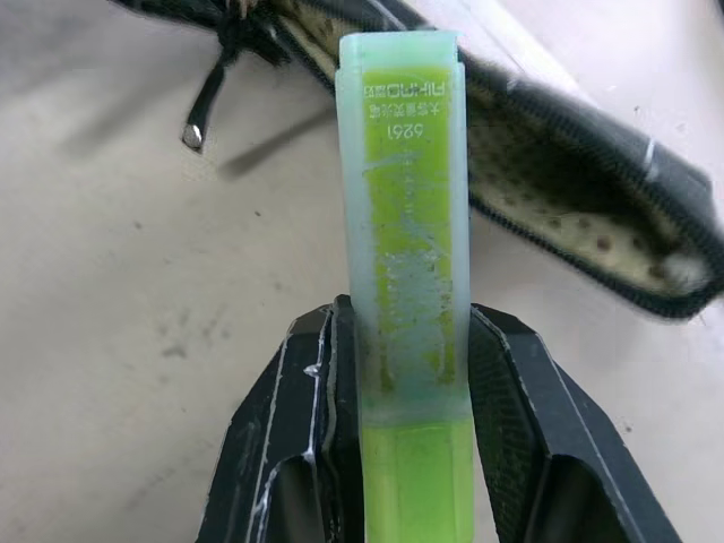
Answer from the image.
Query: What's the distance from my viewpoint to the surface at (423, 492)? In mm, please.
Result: 93
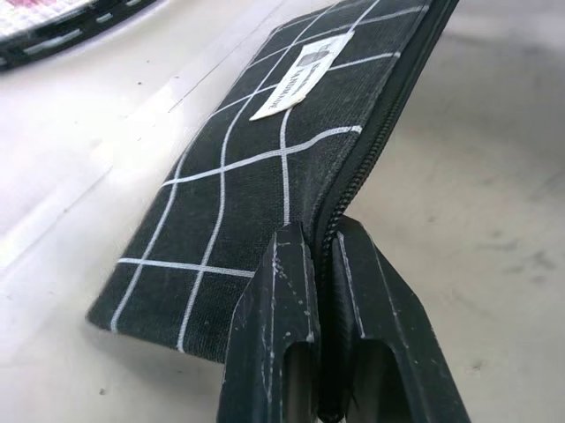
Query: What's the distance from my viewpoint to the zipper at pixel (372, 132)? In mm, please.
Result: 90
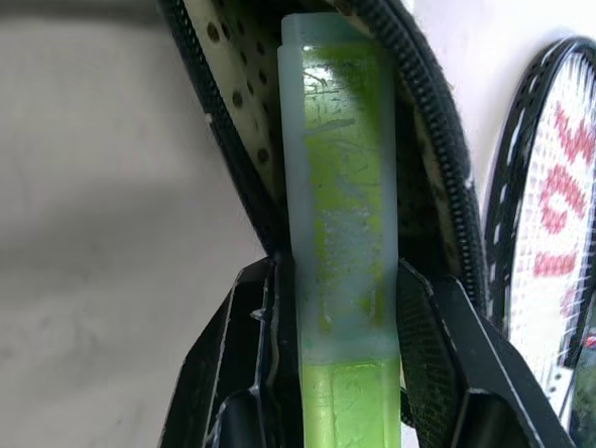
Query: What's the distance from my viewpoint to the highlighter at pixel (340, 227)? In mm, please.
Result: 86
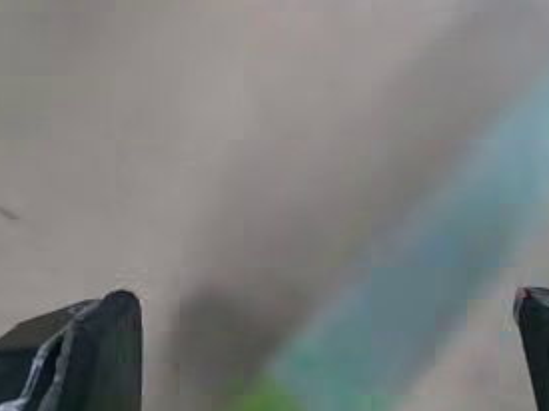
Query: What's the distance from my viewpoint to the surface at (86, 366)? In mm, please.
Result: 72
